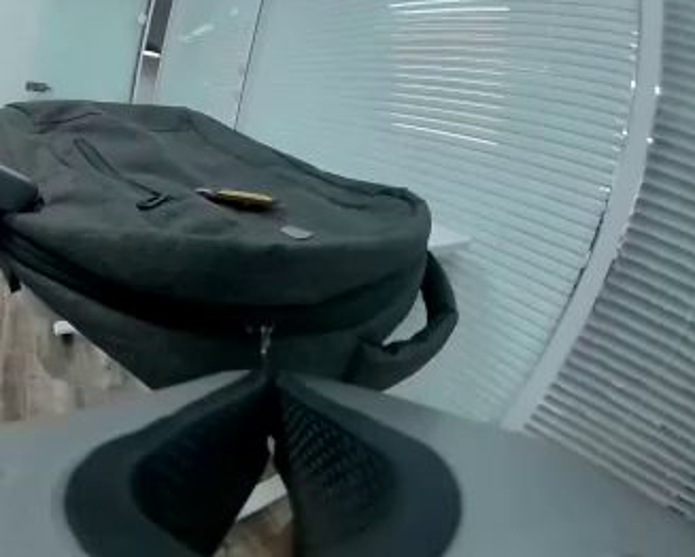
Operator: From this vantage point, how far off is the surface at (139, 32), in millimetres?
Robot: 1834
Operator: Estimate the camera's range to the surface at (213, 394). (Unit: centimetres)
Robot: 9.3
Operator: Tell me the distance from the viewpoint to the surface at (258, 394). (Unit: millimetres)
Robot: 102
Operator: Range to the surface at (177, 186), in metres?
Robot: 0.231
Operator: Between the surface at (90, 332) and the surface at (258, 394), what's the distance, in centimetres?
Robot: 7.7
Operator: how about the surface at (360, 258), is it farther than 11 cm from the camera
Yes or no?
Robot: Yes
